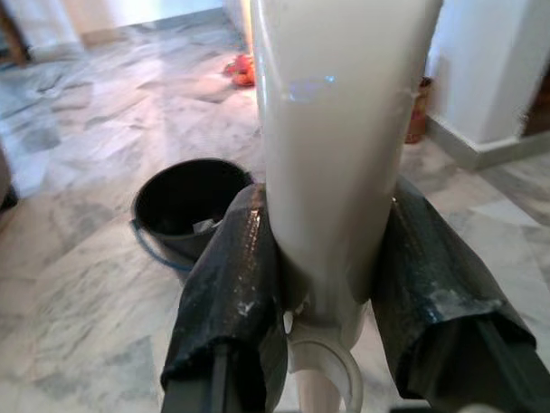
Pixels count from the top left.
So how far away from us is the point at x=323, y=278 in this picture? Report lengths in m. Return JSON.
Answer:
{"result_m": 0.066}
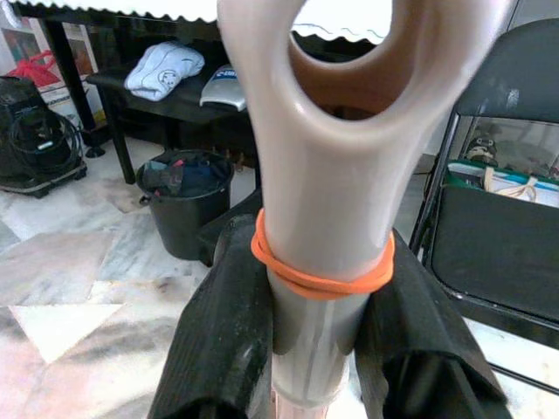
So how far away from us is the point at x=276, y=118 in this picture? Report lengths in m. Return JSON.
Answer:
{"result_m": 0.072}
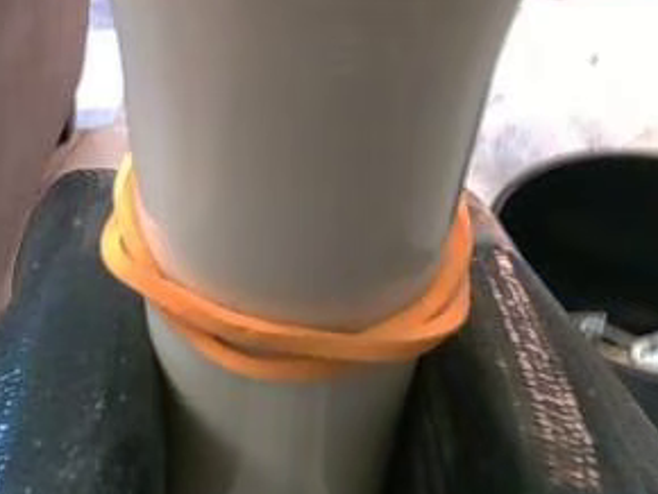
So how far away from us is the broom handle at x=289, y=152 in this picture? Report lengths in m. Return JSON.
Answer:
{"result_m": 0.063}
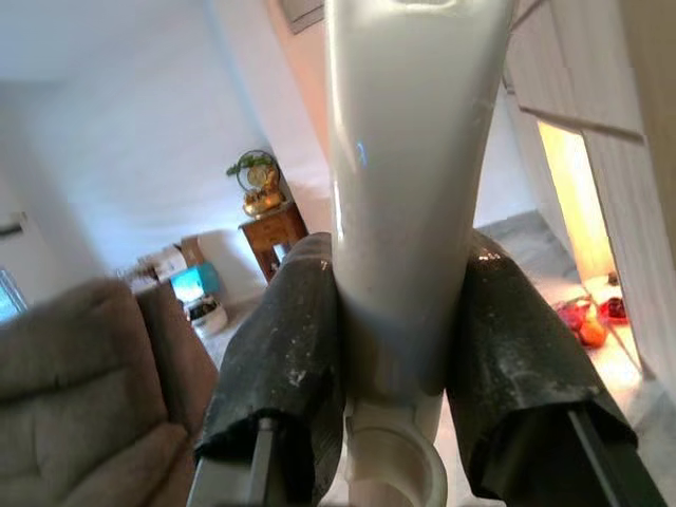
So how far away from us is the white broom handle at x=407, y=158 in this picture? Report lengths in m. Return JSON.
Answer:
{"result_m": 0.058}
